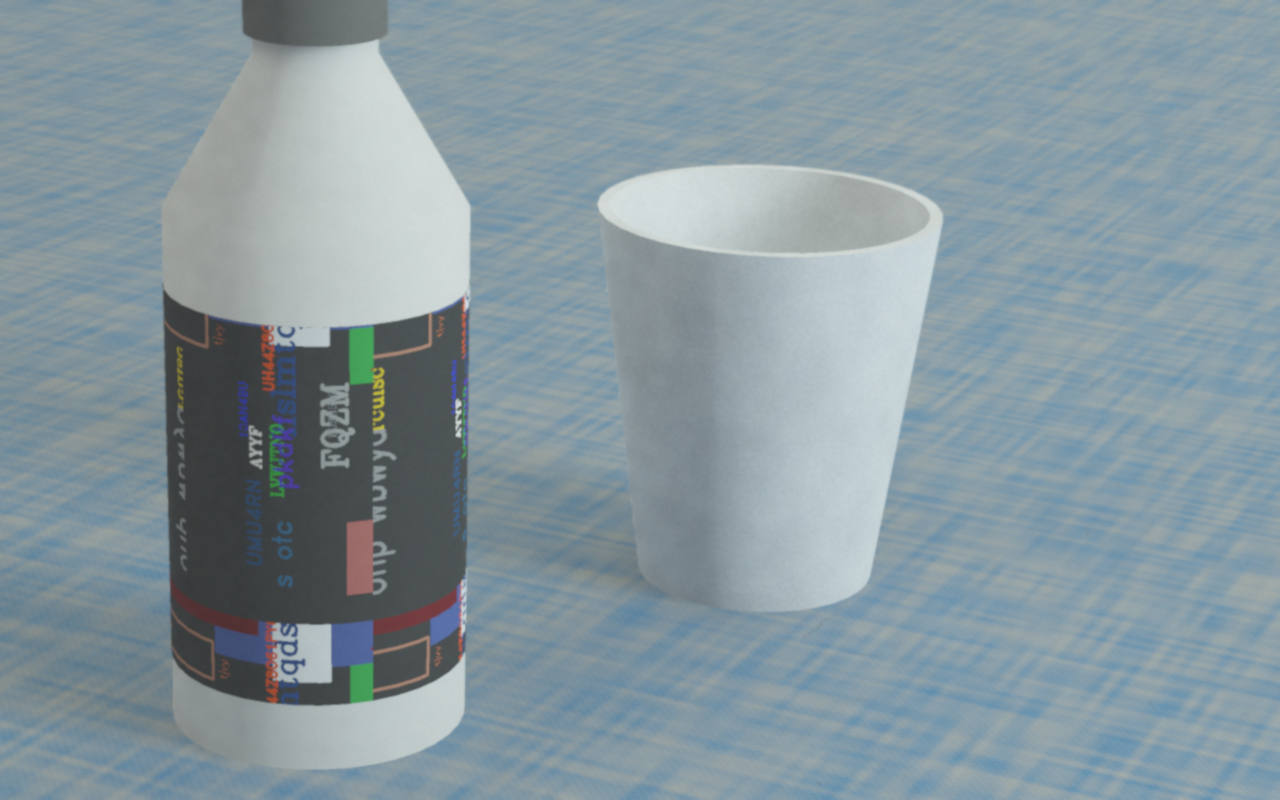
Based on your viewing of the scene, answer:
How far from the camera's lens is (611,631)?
2.345ft

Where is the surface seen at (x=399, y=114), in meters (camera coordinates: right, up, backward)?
(-0.050, 0.059, -0.619)

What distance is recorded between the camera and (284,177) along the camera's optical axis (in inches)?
23.84

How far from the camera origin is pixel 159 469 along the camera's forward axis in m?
0.810

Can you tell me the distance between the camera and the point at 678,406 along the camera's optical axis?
711 millimetres

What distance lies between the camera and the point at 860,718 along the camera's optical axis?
673 mm

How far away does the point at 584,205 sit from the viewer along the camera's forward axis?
1.078m

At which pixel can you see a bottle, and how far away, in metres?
[316,407], 0.613 metres

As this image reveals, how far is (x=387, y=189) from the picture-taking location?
2.002 feet

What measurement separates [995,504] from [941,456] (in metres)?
0.038

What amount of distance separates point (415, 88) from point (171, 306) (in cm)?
62.9

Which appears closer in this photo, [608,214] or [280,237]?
[280,237]

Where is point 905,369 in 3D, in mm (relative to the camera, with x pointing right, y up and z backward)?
(64, 7, -723)

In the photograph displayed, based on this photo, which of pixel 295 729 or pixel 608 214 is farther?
pixel 608 214

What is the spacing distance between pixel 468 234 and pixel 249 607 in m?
0.091

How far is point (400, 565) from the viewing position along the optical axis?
63.2 centimetres

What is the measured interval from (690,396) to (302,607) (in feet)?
0.405
